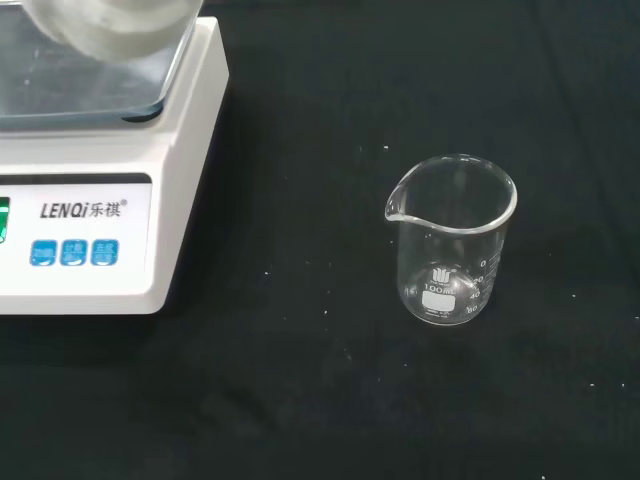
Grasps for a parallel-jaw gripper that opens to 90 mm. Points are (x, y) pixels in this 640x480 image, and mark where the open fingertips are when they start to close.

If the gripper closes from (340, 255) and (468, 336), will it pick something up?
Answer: No

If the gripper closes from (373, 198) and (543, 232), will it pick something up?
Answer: Yes

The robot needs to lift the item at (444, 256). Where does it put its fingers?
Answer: [[366, 219], [529, 245]]

